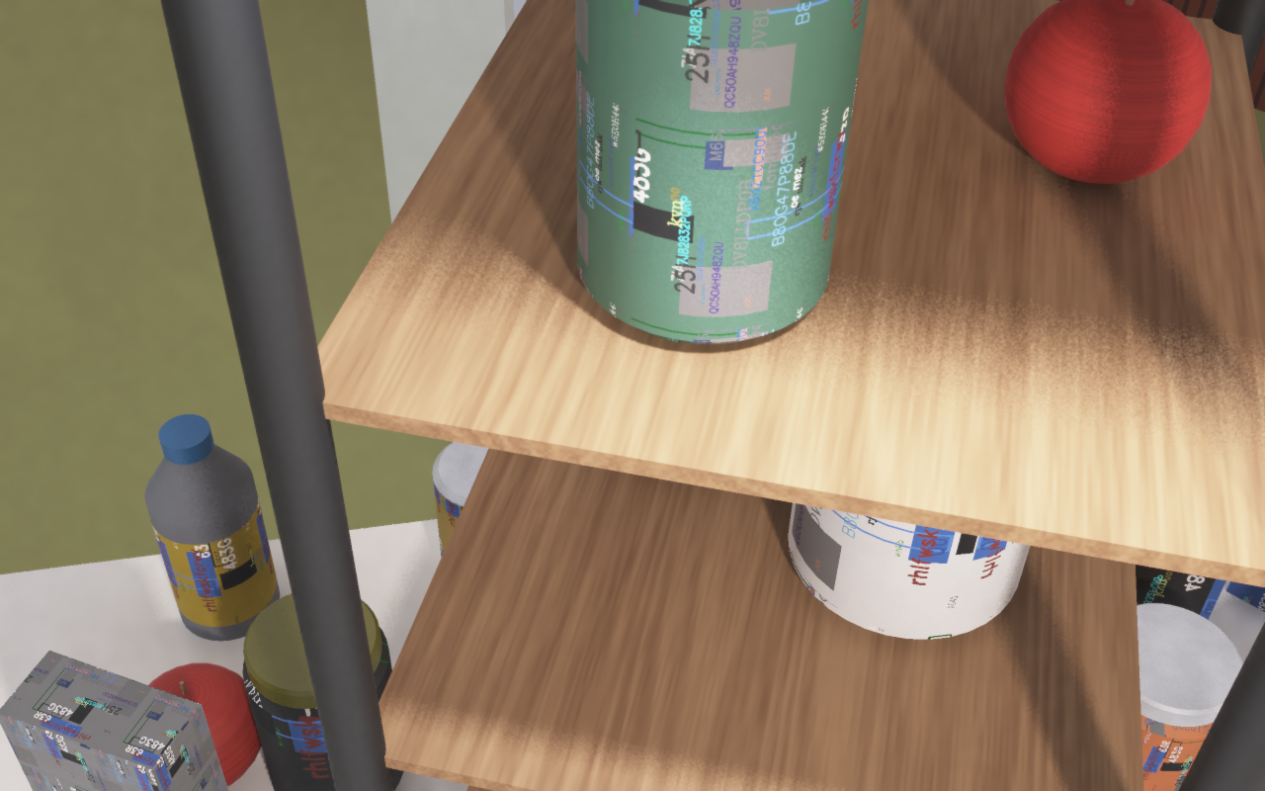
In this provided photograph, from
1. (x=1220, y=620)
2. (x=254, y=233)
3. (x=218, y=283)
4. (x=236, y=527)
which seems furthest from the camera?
(x=218, y=283)

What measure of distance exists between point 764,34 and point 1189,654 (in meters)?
0.62

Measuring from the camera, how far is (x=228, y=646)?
934 millimetres

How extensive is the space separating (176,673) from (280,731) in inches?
3.85

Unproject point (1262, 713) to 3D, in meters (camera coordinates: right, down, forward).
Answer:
(0.158, 0.080, 0.359)

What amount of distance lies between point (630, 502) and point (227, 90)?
305mm

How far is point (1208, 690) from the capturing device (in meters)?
0.80

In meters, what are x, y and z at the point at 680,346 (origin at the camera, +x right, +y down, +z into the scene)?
(0.013, -0.013, 0.394)

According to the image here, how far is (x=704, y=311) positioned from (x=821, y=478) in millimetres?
56

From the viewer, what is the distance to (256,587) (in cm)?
92.2

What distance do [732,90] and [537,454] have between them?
0.344 feet

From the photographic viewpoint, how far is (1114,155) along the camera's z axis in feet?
1.40

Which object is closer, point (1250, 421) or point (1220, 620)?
point (1250, 421)

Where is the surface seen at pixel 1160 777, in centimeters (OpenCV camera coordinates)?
(30.6, 22.1, 82.7)

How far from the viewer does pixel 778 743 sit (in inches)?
19.45

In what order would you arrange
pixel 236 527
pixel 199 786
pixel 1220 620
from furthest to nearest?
pixel 1220 620, pixel 236 527, pixel 199 786

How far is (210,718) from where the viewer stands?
81.4 cm

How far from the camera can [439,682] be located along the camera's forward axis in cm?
51.0

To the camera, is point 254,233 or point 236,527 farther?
point 236,527

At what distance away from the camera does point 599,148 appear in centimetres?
36.2

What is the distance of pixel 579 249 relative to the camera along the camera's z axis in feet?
1.31

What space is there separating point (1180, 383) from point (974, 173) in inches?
4.19

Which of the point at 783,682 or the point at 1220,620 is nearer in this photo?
the point at 783,682
